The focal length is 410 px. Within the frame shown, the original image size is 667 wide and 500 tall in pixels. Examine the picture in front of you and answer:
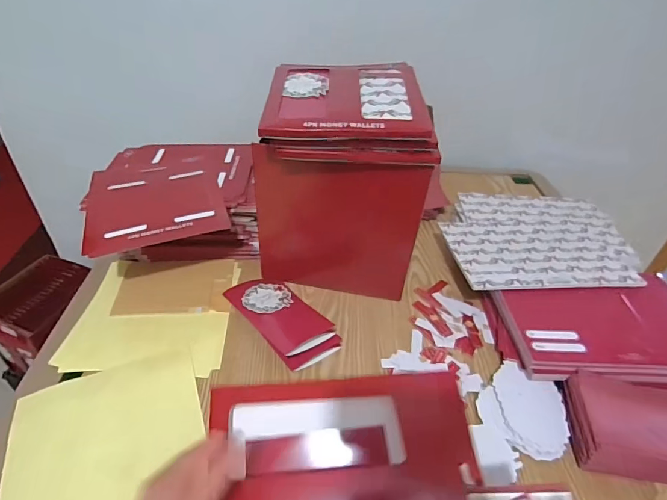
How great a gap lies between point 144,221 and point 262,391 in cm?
32.6

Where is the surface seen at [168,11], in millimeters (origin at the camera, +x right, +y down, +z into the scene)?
(-348, -501, 846)

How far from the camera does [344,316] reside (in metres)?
0.602

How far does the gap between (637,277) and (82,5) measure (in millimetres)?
1062

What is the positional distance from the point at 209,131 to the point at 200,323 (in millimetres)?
628

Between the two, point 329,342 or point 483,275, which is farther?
point 483,275

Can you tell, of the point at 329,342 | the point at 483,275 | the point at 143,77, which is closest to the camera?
the point at 329,342

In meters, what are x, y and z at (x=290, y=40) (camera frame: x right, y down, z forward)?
(-0.120, -0.572, 1.117)

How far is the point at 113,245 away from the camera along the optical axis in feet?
1.746

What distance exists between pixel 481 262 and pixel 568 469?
0.276 metres

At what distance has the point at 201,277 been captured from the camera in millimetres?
640

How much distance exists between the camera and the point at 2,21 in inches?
28.92

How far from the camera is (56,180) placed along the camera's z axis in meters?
0.939

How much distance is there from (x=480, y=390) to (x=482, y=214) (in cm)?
33.4

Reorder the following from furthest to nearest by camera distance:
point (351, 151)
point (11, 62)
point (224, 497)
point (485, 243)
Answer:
point (11, 62) → point (485, 243) → point (351, 151) → point (224, 497)

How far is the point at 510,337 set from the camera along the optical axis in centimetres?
55.3

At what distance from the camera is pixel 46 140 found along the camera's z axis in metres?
0.892

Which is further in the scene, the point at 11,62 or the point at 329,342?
the point at 11,62

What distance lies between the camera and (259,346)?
0.551 metres

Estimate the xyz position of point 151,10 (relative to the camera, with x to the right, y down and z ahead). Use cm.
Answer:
(-37.7, -49.4, 82.8)

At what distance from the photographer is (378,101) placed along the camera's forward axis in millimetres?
486

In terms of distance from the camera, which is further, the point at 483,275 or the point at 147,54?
the point at 147,54

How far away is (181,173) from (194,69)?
411 mm
